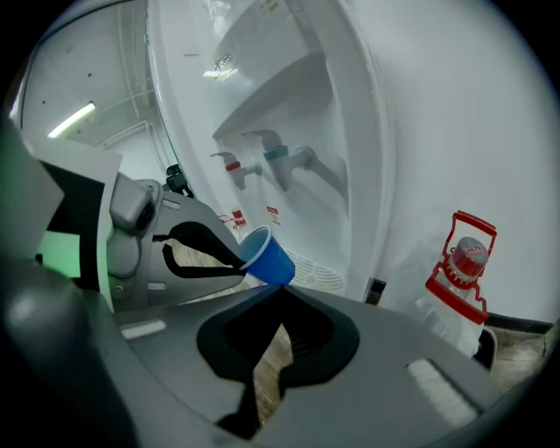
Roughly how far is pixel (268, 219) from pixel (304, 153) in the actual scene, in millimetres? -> In the real scene, pixel (268, 219) and pixel (304, 153) are separated by 186 mm, point to point.
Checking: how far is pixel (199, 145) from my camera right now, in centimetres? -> The distance from the camera to pixel (199, 145) is 55 cm.
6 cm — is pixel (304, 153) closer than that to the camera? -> no
